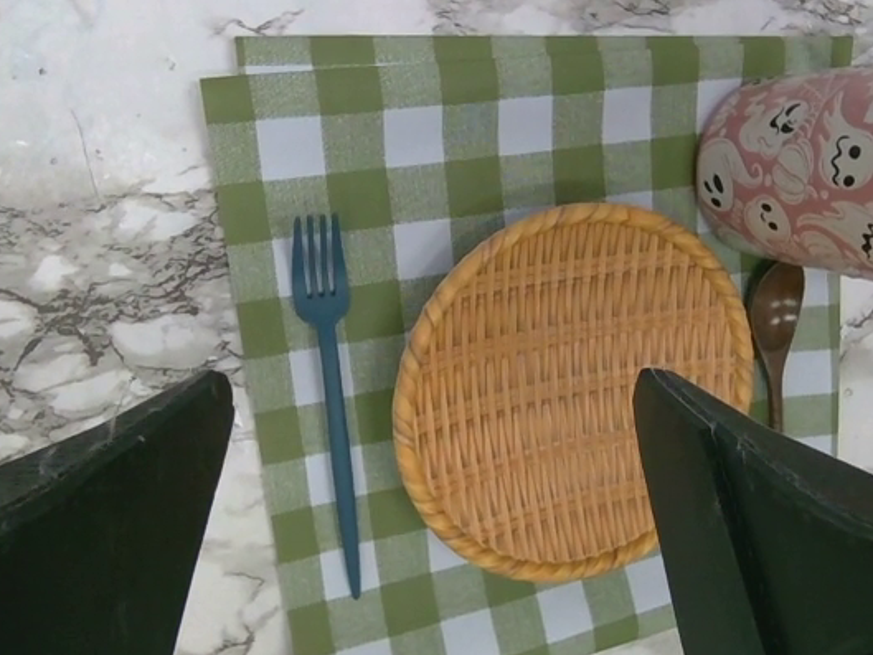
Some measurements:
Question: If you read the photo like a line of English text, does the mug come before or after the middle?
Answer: after

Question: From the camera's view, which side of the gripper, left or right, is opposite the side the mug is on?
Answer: left

